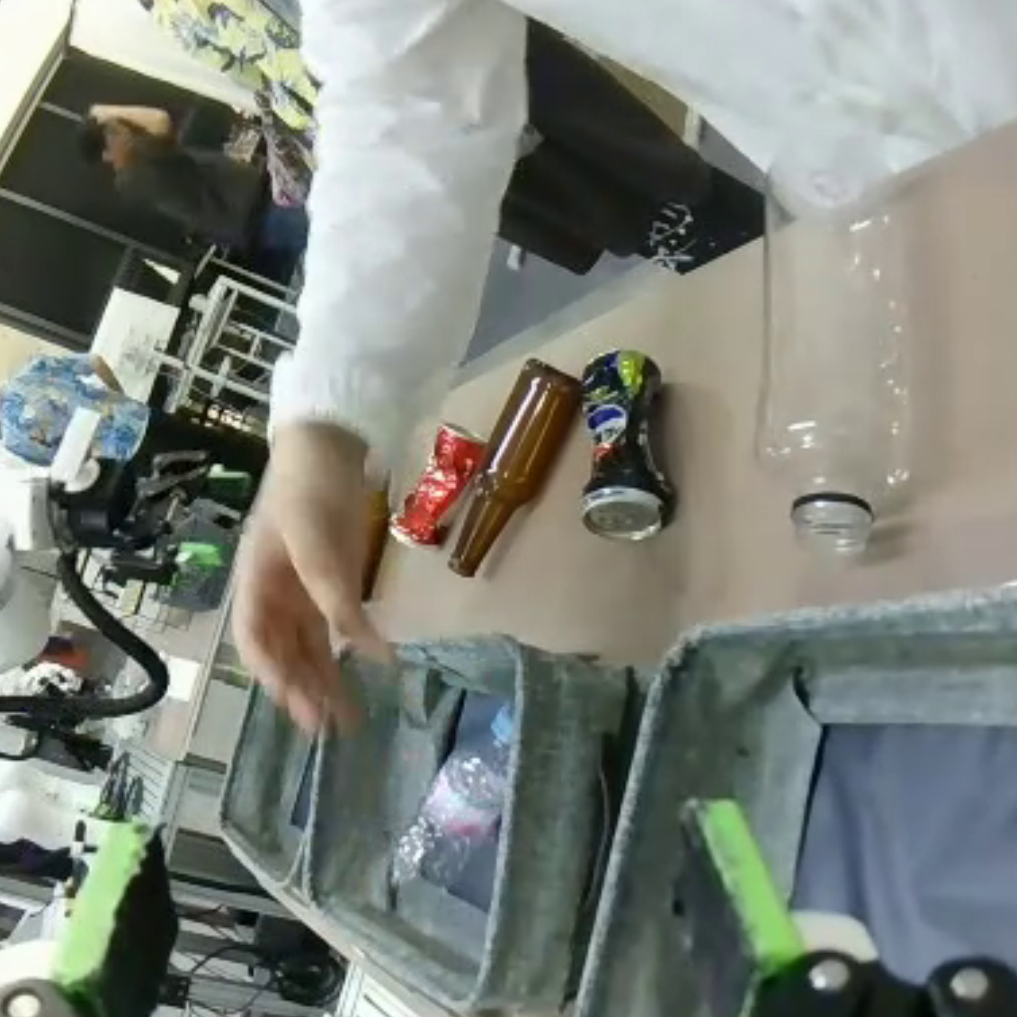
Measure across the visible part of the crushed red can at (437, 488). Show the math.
Real span: about 12.1 cm
Edge pixels: (410, 543), (466, 432)
Apparent span = sqrt((466 - 410)^2 + (543 - 432)^2) = 124 px
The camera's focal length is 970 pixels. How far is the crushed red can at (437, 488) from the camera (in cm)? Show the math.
Distance from the camera = focal length * real span / apparent span = 970 * 12.1 / 124 = 94.7 cm
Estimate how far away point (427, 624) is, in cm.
92.6
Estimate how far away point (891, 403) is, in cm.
47.3
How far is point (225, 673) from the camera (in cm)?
250.1
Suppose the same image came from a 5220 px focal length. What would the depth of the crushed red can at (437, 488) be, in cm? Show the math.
Distance from the camera = focal length * real span / apparent span = 5220 * 12.1 / 124 = 509.4 cm
